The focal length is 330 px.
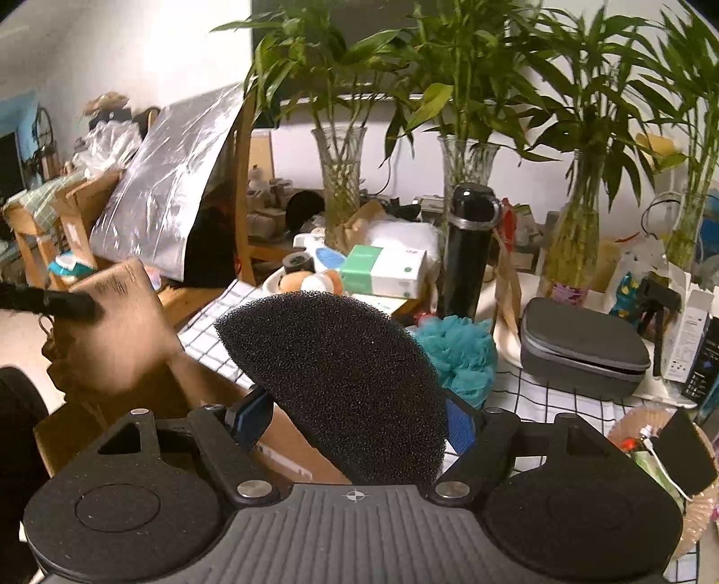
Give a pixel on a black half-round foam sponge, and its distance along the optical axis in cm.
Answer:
(337, 377), 11.4 cm

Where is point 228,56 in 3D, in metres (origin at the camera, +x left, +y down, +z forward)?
(0.527, -1.066, 1.029)

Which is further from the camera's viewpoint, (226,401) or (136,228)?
(136,228)

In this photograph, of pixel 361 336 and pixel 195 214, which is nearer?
pixel 361 336

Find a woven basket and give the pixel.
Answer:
[661, 449]

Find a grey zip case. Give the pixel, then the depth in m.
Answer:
(579, 354), 0.366 m

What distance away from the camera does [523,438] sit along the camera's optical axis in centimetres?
8.0

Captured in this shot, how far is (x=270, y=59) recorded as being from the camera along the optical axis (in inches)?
18.57

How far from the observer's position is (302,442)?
8.45 inches

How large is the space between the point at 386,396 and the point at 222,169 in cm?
80.6

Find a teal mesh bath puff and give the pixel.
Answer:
(458, 354)

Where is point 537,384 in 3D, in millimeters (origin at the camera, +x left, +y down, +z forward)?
(-264, 105, 432)

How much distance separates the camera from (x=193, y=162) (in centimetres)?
69.5

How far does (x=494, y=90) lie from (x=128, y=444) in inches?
23.89

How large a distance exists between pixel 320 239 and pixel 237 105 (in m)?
0.407

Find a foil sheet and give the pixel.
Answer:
(170, 189)

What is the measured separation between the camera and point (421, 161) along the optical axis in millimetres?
1071

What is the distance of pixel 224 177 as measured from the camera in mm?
772

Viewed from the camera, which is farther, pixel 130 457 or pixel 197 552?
pixel 130 457

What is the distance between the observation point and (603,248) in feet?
2.035

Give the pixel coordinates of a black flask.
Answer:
(467, 251)

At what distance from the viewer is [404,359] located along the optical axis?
0.374 feet
